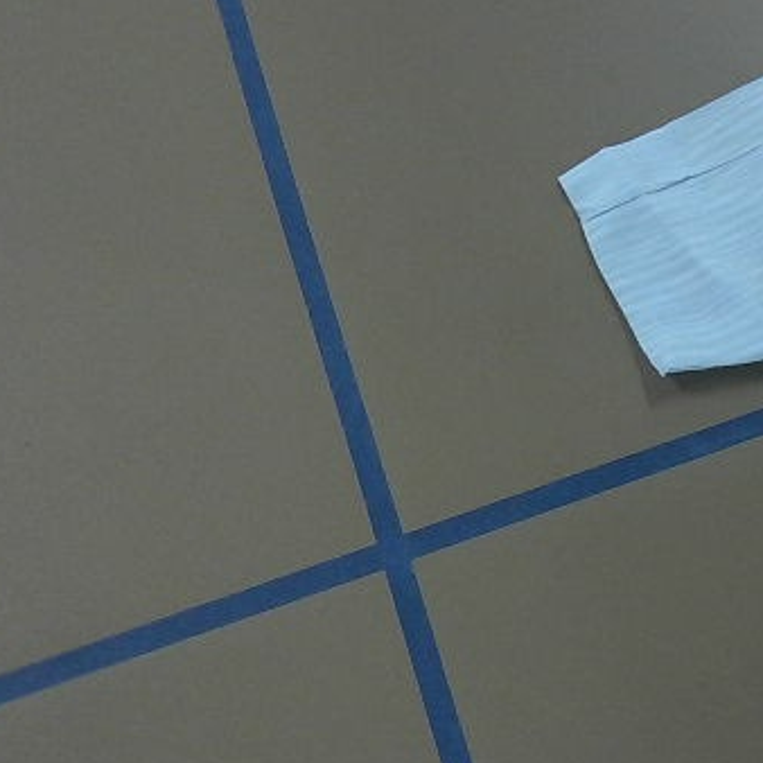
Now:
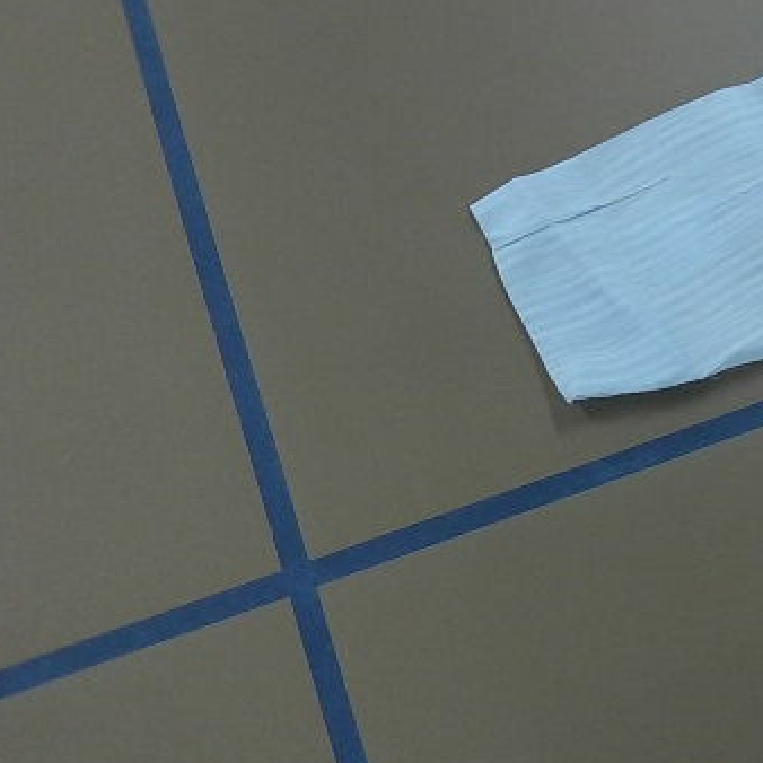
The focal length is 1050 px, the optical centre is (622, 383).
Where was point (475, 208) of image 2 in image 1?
[564, 179]
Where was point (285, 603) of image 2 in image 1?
[380, 576]
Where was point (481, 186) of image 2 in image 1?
[571, 156]
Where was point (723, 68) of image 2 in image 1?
out of view
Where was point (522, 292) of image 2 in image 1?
[613, 263]
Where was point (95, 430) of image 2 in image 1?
[191, 402]
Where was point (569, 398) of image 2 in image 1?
[663, 371]
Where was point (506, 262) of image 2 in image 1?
[596, 234]
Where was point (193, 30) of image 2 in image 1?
[280, 3]
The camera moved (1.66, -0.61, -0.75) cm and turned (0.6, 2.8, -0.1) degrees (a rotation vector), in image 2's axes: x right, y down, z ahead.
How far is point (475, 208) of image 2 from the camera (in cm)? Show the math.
Same point in image 1: (564, 179)
Lens distortion: small
Corrected for the turn = (564, 179) rotated by (-0.6, -2.8, 0.1) degrees = (513, 189)
Shift in x = 513 - 475 = 38 px
Pixels from centre = 513 - 622 = -109 px
Depth = (focal length * move right - pixels from centre * move ahead) / shift = (1050 * 1.66 - (-109) * (-0.75)) / 38 = (1743 - 81.75) / 38 = 1661.25 / 38 = 43.7 cm
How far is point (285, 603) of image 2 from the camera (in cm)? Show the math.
Same point in image 1: (380, 576)
Lens distortion: small
Corrected for the turn = (380, 576) rotated by (-0.6, -2.8, 0.1) degrees = (324, 589)
Shift in x = 324 - 285 = 39 px
Pixels from centre = 324 - 622 = -298 px
Depth = (focal length * move right - pixels from centre * move ahead) / shift = (1050 * 1.66 - (-298) * (-0.75)) / 39 = (1743 - 223.5) / 39 = 1519.5 / 39 = 39.0 cm
